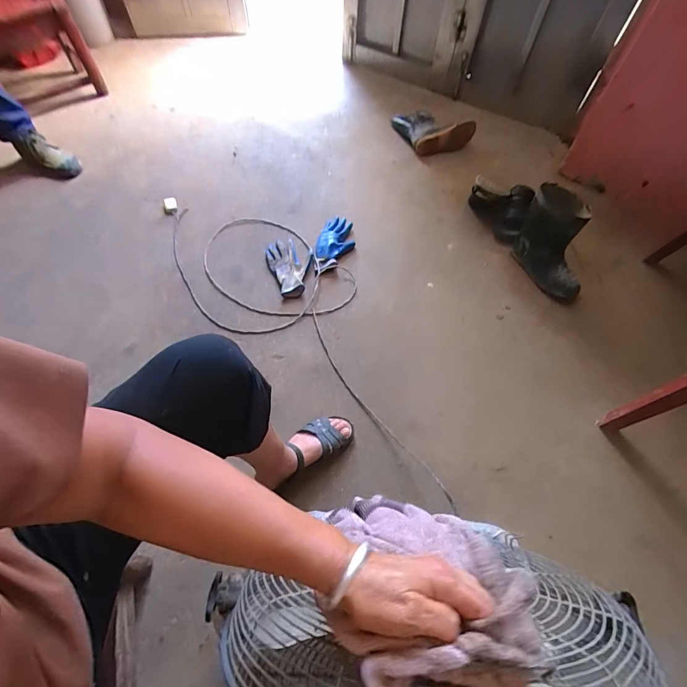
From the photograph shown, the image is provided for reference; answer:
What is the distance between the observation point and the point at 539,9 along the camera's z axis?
1.356m

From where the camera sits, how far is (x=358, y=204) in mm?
1302

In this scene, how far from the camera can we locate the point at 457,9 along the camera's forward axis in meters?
1.516

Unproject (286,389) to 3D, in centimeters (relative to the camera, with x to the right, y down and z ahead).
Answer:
(-14.4, 11.7, 94.3)

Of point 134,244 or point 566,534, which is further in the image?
point 134,244

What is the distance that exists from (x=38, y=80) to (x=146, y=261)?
1023 millimetres

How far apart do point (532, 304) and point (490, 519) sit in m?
0.645

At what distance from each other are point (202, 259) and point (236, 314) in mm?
232

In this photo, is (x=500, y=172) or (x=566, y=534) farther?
(x=500, y=172)

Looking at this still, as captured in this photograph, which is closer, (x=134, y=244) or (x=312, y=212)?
(x=134, y=244)

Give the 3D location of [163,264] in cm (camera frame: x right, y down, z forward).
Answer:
(-53.2, -23.5, 109.4)

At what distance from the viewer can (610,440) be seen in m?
0.910

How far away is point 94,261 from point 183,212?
31.7 centimetres

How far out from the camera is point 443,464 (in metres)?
0.868

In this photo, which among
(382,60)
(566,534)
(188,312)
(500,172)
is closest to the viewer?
(566,534)

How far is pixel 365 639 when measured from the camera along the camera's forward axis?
0.293m

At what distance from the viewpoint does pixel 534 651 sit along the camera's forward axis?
28.9cm

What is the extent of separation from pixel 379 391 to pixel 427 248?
1.797ft

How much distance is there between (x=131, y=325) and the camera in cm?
101.0

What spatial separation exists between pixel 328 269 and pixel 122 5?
1443mm

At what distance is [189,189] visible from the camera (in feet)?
4.021

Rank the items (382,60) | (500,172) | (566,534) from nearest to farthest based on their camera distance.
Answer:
(566,534)
(500,172)
(382,60)

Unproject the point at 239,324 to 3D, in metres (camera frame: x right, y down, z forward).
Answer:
(-0.289, -0.052, 1.027)
